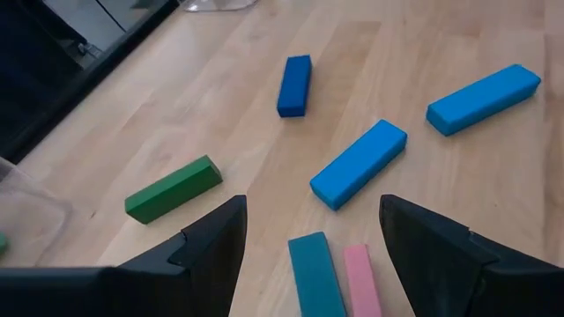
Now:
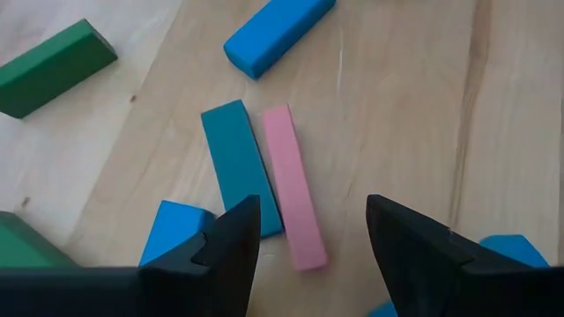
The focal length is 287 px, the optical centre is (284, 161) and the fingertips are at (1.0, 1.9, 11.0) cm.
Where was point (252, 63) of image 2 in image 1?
[333, 199]
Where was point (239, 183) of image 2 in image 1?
[317, 303]
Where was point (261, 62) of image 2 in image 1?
[340, 198]
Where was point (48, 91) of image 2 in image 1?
[170, 204]
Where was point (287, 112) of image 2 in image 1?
[365, 251]
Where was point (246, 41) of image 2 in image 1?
[329, 180]
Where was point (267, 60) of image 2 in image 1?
[346, 195]
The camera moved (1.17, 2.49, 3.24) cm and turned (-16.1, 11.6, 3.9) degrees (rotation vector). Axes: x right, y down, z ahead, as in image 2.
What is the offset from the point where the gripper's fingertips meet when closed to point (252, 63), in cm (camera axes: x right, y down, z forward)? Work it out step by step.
In image 1: (333, 199)
Lens distortion: small
Corrected for the turn = (333, 199) rotated by (16.1, -11.6, -3.9) degrees = (274, 116)
Disparity in y = 116 - 63 = 53 px
Pixels from centre = 116 - 161 = -45 px
Depth = (focal length * move down - pixels from centre * move ahead) / disparity = (287 * 2.49 - (-45) * 3.24) / 53 = (714.63 - (-145.8)) / 53 = 860.43 / 53 = 16.2 cm
Right of the camera = (x - centre x) * depth / focal length = (252 - 284) * 16.2 / 287 = -1.8 cm
Down from the camera = (y - centre y) * depth / focal length = (63 - 161) * 16.2 / 287 = -5.5 cm
From the fingertips = (right, down, depth) - fingertips = (-1.8, -5.5, 16.2) - (1.0, 1.9, 11.0) = (-2.8, -7.4, 5.2) cm
Between the fingers? no
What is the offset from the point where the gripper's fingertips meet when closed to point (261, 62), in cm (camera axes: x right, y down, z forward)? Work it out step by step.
In image 1: (340, 198)
Lens distortion: small
Corrected for the turn = (340, 198) rotated by (16.1, -11.6, -3.9) degrees = (281, 115)
Disparity in y = 115 - 62 = 53 px
Pixels from centre = 115 - 161 = -46 px
Depth = (focal length * move down - pixels from centre * move ahead) / disparity = (287 * 2.49 - (-46) * 3.24) / 53 = (714.63 - (-149.04)) / 53 = 863.67 / 53 = 16.3 cm
Right of the camera = (x - centre x) * depth / focal length = (261 - 284) * 16.3 / 287 = -1.3 cm
Down from the camera = (y - centre y) * depth / focal length = (62 - 161) * 16.3 / 287 = -5.6 cm
From the fingertips = (right, down, depth) - fingertips = (-1.3, -5.6, 16.3) - (1.0, 1.9, 11.0) = (-2.3, -7.5, 5.3) cm
Between the fingers? no
